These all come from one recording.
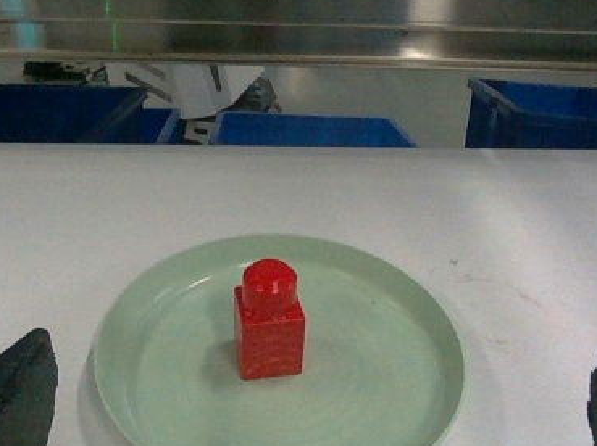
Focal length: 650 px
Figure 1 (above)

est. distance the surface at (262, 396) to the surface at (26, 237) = 21.4 centimeters
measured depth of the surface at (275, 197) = 49.1 centimeters
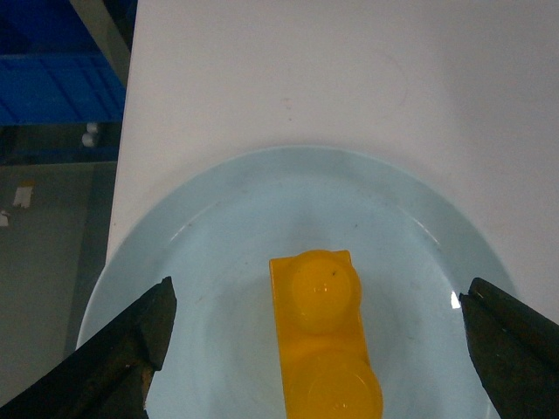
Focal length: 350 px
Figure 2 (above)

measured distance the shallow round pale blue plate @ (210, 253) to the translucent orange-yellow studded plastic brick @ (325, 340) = 7.7 centimeters
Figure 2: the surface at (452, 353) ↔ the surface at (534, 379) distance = 8.2 centimeters
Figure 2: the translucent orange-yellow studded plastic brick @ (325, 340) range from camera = 11.0 centimeters
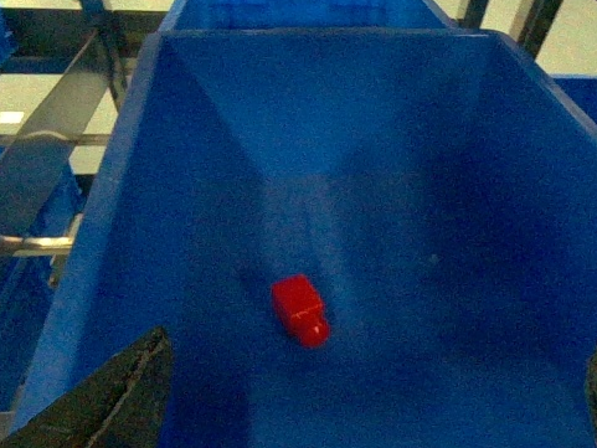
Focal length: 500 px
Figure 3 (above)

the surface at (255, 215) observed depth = 54.1 centimeters
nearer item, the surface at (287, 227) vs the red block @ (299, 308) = the red block @ (299, 308)
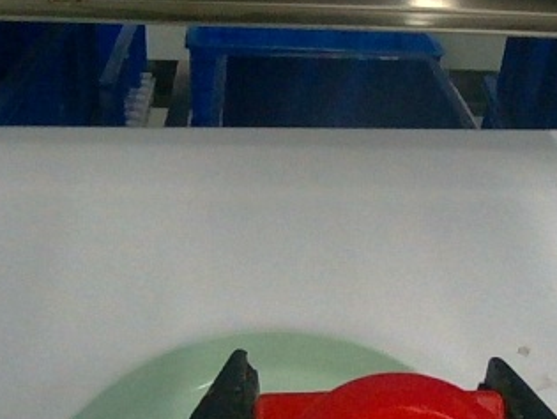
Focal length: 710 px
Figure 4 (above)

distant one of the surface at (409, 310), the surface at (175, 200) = the surface at (175, 200)
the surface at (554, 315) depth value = 33.9 centimeters
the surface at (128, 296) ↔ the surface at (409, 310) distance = 13.3 centimeters
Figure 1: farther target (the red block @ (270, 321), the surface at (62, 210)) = the surface at (62, 210)
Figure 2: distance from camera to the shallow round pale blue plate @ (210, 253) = 16.6 centimeters
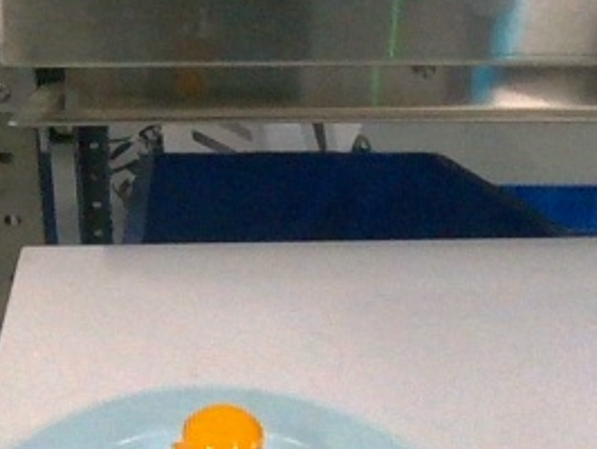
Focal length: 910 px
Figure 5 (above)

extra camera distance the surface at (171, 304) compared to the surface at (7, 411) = 10.1 centimeters
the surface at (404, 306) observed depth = 48.3 centimeters
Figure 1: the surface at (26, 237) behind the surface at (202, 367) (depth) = 9.8 centimeters
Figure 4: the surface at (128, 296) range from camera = 33.6 centimeters
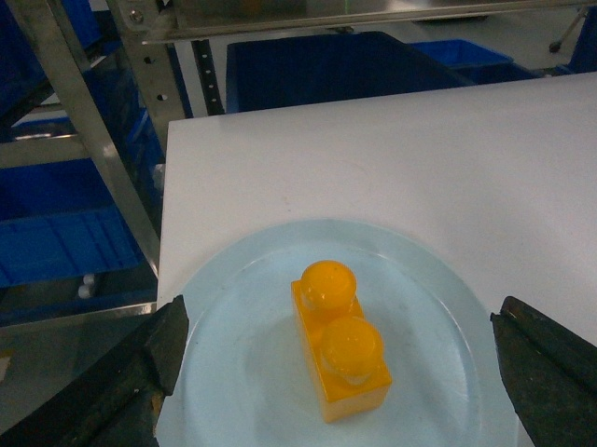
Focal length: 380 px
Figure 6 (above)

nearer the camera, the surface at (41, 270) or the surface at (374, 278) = the surface at (374, 278)
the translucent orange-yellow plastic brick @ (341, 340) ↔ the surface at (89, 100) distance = 43.4 centimeters
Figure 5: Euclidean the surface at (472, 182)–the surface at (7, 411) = 63.6 centimeters
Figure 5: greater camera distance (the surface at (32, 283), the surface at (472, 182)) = the surface at (472, 182)
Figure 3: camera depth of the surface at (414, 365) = 40.6 centimeters
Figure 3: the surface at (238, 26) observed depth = 88.8 centimeters
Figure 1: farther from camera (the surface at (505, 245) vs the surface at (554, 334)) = the surface at (505, 245)
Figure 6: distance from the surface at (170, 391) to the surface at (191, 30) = 32.0 centimeters
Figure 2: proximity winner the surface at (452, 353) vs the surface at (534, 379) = the surface at (534, 379)
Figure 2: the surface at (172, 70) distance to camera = 21.0 centimeters
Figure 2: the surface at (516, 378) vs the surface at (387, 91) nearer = the surface at (516, 378)
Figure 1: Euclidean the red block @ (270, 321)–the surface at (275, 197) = 19.7 centimeters
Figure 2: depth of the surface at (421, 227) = 16.8 centimeters
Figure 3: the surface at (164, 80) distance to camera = 44.8 centimeters
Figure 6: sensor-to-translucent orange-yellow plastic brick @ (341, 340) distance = 15.2 centimeters
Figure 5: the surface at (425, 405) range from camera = 40.2 centimeters
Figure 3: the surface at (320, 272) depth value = 48.2 centimeters
